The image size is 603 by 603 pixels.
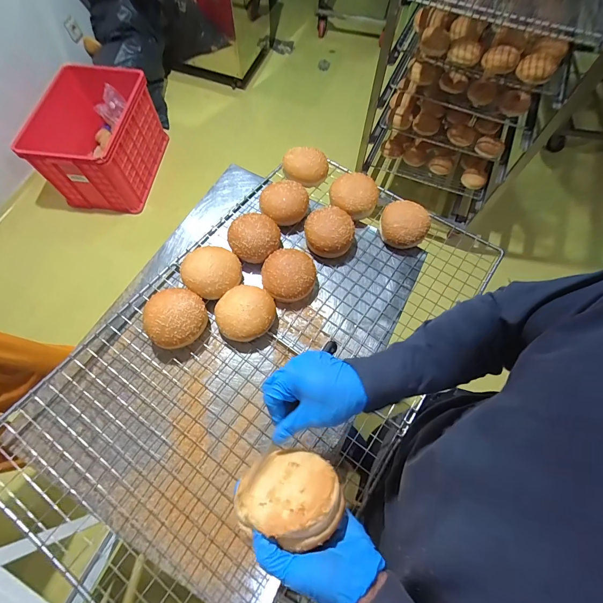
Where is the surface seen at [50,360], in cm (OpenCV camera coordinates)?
(-62.2, 14.7, 78.1)

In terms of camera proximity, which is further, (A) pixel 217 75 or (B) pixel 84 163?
(A) pixel 217 75

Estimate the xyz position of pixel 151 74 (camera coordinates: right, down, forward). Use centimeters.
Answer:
(-88.8, -134.2, 186.8)

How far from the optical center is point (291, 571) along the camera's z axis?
0.28 m

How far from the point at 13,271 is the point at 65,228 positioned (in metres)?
0.35

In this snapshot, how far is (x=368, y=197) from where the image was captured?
668mm

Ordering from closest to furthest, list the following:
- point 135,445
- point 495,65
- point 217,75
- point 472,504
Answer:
point 472,504 → point 135,445 → point 495,65 → point 217,75

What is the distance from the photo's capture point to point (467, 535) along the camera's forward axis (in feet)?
0.85

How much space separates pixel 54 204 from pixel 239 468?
1.93 metres

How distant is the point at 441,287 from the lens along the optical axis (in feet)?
2.07

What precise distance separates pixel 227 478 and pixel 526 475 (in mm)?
417

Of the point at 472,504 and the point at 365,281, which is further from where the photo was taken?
the point at 365,281

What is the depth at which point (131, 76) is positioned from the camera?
5.289 ft

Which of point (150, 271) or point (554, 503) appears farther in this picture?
point (150, 271)

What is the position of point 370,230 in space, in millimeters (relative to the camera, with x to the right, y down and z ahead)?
(152, -154, 689)

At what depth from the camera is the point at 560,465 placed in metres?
0.20

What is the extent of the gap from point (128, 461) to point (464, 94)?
1462 millimetres

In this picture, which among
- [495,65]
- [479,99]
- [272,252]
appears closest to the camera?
[272,252]

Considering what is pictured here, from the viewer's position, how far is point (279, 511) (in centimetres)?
30.1

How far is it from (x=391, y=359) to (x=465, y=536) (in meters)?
0.17

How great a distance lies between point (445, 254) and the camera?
66.2 cm

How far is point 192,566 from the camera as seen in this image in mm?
453

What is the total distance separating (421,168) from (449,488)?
1395 millimetres
